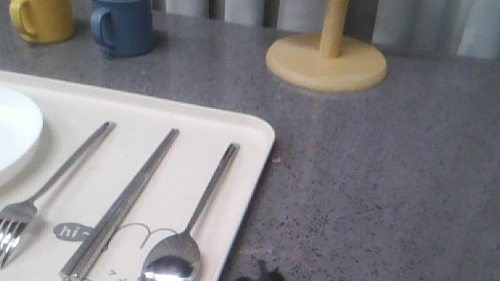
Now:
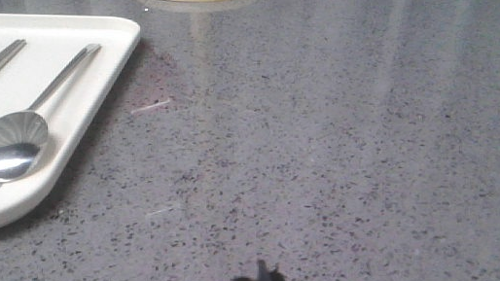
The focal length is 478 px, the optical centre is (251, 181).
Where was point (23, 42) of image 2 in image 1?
[177, 132]
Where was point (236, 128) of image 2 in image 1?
[349, 271]
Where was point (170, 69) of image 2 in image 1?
[296, 183]
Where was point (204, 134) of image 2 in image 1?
[321, 273]
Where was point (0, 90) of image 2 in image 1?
[159, 190]
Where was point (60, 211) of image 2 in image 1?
out of view
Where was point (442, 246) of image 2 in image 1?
out of view
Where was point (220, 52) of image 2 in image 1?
[340, 167]
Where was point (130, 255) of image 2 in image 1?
out of view
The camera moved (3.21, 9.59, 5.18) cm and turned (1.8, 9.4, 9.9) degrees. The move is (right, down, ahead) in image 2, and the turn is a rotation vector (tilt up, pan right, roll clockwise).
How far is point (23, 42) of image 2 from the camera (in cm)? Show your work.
Match in image 1: (177, 132)
Lens distortion: small
Corrected for the turn = (177, 132) rotated by (-1.8, -9.4, -9.9) degrees = (88, 166)
Parallax in y = 166 - 42 = 124 px
Pixels from centre = 166 - 181 = -15 px
Depth = (focal length · move down - pixels from centre · move ahead) / parallax = (478 · 9.59 - (-15) · 5.18) / 124 = (4584.02 - (-77.7)) / 124 = 4661.72 / 124 = 37.6 cm
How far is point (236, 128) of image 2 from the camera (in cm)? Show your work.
Match in image 1: (349, 271)
Lens distortion: small
Corrected for the turn = (349, 271) rotated by (-1.8, -9.4, -9.9) degrees = (285, 273)
Parallax in y = 273 - 128 = 145 px
Pixels from centre = 273 - 181 = 92 px
Depth = (focal length · move down - pixels from centre · move ahead) / parallax = (478 · 9.59 - 92 · 5.18) / 145 = (4584.02 - 476.56) / 145 = 4107.46 / 145 = 28.3 cm
